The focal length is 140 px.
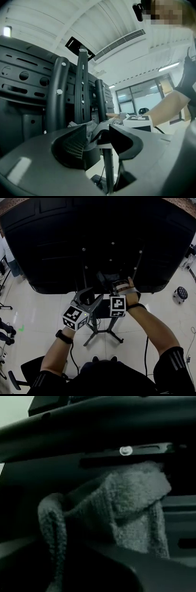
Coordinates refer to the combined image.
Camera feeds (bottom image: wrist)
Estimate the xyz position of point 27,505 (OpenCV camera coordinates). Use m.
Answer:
(-0.110, 0.022, 0.211)

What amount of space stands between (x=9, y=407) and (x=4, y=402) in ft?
0.34

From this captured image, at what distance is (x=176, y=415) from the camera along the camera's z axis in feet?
0.33

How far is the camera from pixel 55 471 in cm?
22.0

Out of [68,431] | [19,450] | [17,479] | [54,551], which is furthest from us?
[17,479]

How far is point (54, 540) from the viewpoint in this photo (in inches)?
3.84

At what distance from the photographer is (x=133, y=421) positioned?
0.343ft

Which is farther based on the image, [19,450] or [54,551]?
[19,450]

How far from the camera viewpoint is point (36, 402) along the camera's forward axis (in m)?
0.32

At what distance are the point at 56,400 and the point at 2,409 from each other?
149.8 cm

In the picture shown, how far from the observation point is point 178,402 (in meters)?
0.10

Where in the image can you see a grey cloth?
(120, 505)

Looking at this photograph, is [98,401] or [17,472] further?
[17,472]

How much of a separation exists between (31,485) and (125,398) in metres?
0.19

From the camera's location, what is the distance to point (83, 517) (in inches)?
4.30

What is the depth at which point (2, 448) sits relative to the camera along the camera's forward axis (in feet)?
0.45

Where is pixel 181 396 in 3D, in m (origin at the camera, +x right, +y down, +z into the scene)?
(0.070, -0.071, 0.094)

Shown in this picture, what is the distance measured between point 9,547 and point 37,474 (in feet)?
0.57
